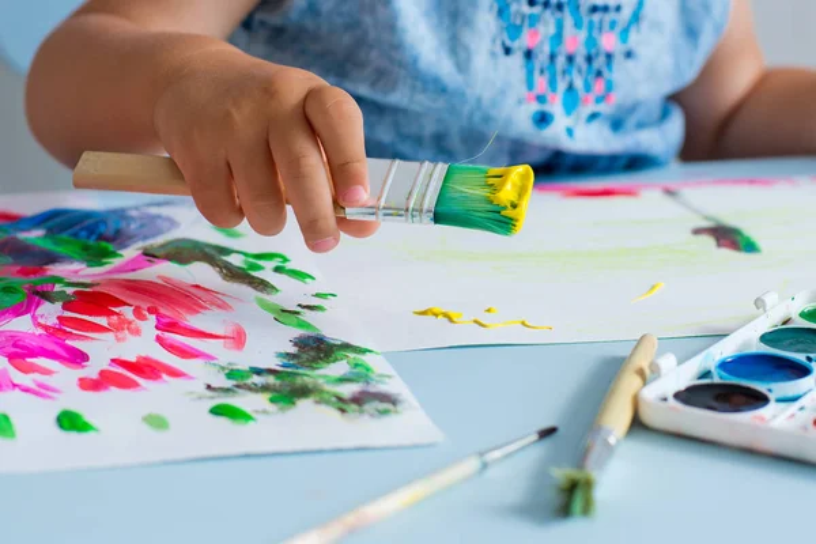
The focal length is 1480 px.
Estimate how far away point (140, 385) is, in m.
0.466
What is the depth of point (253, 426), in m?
0.442
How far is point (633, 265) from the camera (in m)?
0.596
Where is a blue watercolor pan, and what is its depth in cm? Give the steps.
Position in the image: (767, 373)
Edges: (716, 365), (815, 382)
Apparent size = √((815 − 716)² + (382 − 365)²) = 100 px
True size ≈ 3.1 cm
Distance from the camera = focal length × true size ÷ apparent size = 1480 × 3.1 ÷ 100 = 45.9 cm
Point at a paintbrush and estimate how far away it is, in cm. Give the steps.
Position in the image: (384, 176)
Edges: (74, 172), (527, 200)
Apparent size = √((527 − 74)² + (200 − 172)²) = 454 px
True size ≈ 15.6 cm
Distance from the camera = focal length × true size ÷ apparent size = 1480 × 15.6 ÷ 454 = 50.9 cm
